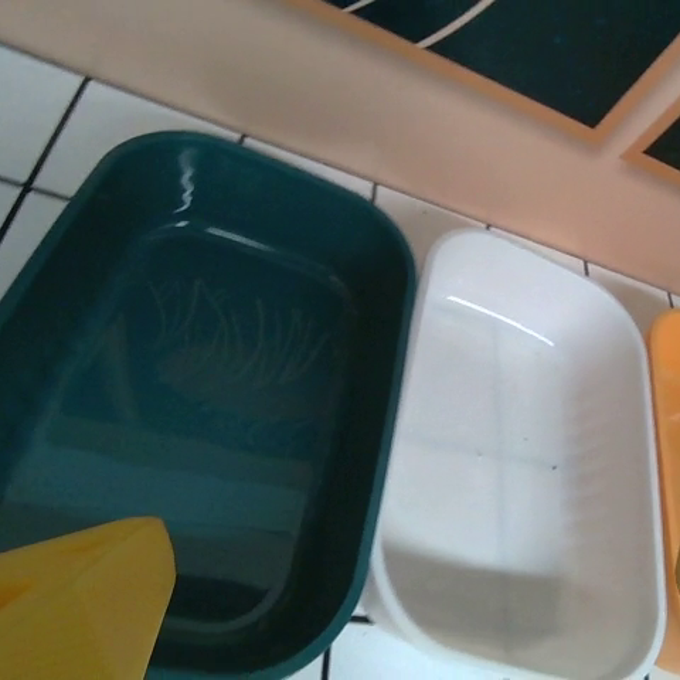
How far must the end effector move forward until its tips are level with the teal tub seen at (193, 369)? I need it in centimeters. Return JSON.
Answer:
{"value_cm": 19.1}
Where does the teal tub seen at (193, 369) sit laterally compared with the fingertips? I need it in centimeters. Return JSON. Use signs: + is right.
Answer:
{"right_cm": -12.1}
